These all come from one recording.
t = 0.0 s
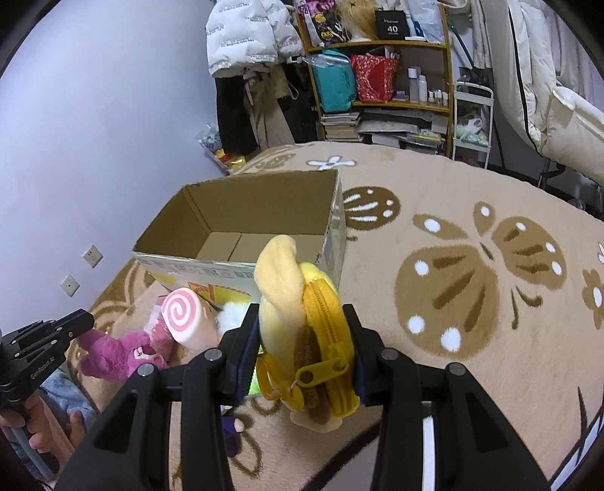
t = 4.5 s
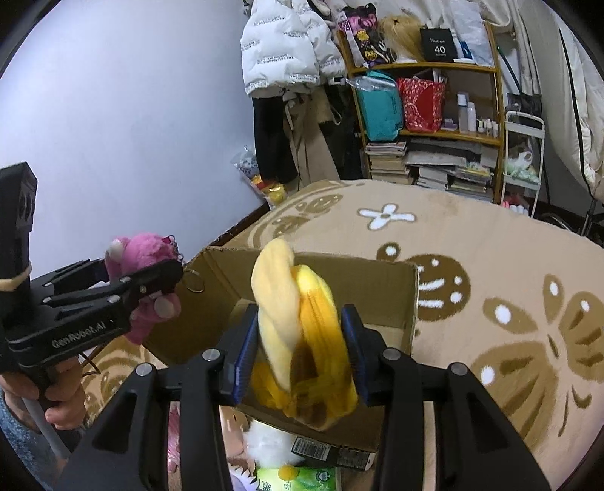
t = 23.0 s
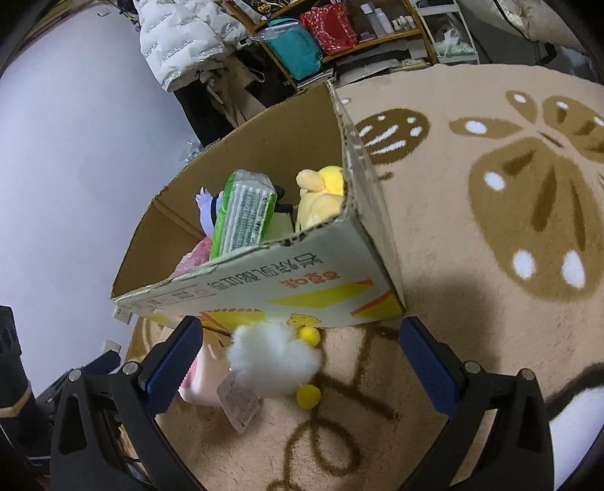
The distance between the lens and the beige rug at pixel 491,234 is 0.128 metres.
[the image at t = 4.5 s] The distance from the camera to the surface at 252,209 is 1.390 metres.
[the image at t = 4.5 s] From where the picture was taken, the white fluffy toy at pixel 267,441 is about 0.150 metres away.
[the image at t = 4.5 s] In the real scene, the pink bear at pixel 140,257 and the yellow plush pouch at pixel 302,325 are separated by 0.122 metres, point to point.
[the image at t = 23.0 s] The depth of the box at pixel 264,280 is 0.097 metres.
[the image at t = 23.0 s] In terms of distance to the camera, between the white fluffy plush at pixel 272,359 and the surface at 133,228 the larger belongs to the surface at 133,228.
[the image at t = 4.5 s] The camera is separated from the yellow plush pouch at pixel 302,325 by 0.092 metres.
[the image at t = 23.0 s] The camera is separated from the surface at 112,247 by 0.824 metres.
